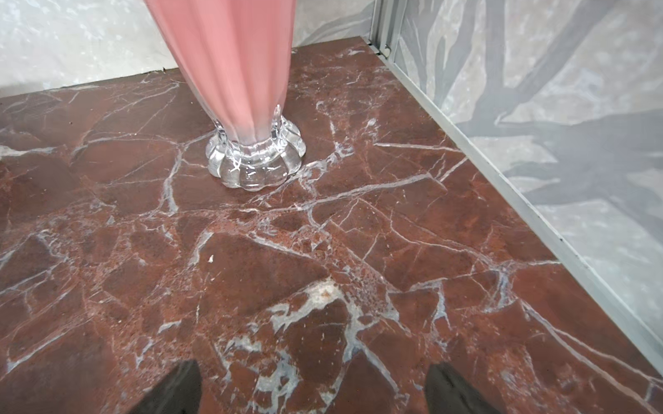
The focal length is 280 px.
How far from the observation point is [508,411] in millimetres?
164

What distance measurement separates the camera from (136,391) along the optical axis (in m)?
0.154

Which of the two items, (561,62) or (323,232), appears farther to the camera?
(561,62)

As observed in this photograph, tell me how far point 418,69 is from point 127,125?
1.265 ft

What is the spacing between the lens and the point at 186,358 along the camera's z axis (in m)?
0.166

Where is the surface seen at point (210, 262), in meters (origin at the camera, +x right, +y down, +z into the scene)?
(-0.091, 0.039, 0.203)

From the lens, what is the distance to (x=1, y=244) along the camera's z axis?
7.87 inches

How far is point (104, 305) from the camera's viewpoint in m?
0.180

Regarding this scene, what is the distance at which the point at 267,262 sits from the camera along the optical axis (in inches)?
8.12

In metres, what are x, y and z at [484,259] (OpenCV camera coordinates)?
(0.114, 0.037, 0.219)

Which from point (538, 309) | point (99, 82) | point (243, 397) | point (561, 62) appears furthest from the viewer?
point (99, 82)

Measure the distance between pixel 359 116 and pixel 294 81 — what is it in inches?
3.91

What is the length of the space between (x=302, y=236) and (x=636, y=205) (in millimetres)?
257

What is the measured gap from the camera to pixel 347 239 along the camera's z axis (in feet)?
0.727

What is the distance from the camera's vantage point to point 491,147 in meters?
0.339

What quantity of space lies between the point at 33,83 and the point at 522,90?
1.871ft

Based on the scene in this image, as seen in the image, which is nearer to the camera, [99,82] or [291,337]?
[291,337]
